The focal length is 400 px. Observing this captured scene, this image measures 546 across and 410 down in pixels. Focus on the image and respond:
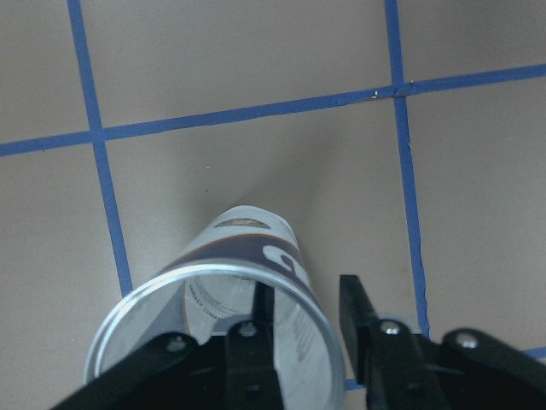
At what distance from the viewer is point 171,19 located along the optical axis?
0.305 m

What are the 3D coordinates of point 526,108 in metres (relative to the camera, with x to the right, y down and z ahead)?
(0.199, -0.076, 0.321)

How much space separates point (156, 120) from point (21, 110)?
4.08 inches

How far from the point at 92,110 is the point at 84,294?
0.146m

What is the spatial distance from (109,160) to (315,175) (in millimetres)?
162

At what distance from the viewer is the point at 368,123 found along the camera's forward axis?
0.317m

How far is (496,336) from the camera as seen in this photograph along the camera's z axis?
1.102 ft

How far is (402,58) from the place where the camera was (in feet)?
1.030

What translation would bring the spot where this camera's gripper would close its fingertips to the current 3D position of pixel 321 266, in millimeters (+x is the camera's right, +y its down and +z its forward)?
(22, 12, 166)

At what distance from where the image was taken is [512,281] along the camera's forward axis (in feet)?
1.090

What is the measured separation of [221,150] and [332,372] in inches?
7.99

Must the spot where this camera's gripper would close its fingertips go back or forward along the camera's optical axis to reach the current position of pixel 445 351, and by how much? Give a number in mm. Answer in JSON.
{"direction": "back", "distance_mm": 54}

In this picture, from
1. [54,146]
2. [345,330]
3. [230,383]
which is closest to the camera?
[230,383]

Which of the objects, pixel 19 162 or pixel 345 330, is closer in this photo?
pixel 345 330

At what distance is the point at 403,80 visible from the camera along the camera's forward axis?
0.315m

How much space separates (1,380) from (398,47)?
41.8 centimetres

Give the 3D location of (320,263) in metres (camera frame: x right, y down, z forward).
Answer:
(0.033, 0.049, 0.325)

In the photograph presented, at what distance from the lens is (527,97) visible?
32.0cm

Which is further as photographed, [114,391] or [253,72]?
[253,72]

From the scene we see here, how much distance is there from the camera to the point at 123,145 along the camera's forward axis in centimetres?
31.2

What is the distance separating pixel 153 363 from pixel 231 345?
2.0 cm

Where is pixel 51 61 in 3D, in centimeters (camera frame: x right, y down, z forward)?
(-17.5, -10.9, 30.5)

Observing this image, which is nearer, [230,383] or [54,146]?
[230,383]

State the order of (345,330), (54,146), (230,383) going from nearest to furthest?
(230,383)
(345,330)
(54,146)

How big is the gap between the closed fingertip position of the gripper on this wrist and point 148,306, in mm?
71

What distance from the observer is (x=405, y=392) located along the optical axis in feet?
0.262

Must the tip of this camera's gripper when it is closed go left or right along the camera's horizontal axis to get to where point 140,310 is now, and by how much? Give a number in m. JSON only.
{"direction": "left", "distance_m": 0.068}
